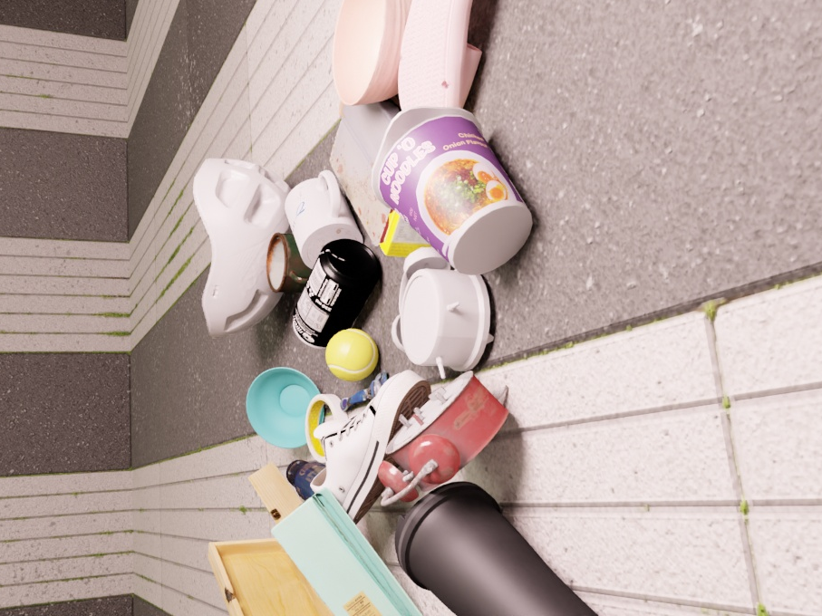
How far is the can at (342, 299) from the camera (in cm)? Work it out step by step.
Endpoints: (362, 242), (310, 345)
Physical size ≈ 14.8 cm
Size in the image = √((362 - 310)² + (345 - 242)²) = 115 px
Focal length ≈ 830 px
Distance = focal length · physical size / size in the image = 830 · 14.8 / 115 = 106.8 cm
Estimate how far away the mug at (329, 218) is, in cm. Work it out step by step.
Endpoints: (325, 169), (358, 242)
Physical size ≈ 10.5 cm
Size in the image = √((358 - 325)² + (242 - 169)²) = 80 px
Distance = focal length · physical size / size in the image = 830 · 10.5 / 80 = 108.9 cm
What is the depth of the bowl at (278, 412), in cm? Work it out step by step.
Endpoints: (282, 366), (282, 448)
Physical size ≈ 12.1 cm
Size in the image = 448 - 366 = 82 px
Distance = focal length · physical size / size in the image = 830 · 12.1 / 82 = 122.5 cm
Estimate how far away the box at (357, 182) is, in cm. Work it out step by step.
Endpoints: (384, 101), (372, 244)
Physical size ≈ 17.8 cm
Size in the image = √((384 - 372)² + (244 - 101)²) = 144 px
Distance = focal length · physical size / size in the image = 830 · 17.8 / 144 = 102.6 cm
